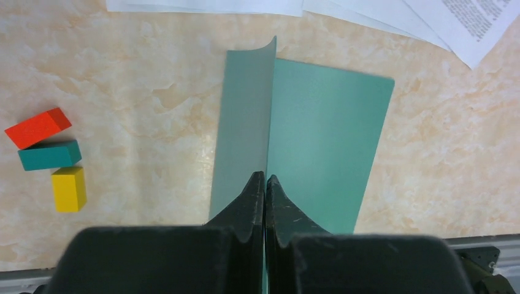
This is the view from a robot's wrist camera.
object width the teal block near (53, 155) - 29mm.
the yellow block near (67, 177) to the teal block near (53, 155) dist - 29mm.
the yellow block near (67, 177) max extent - 56mm.
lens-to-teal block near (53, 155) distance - 300mm.
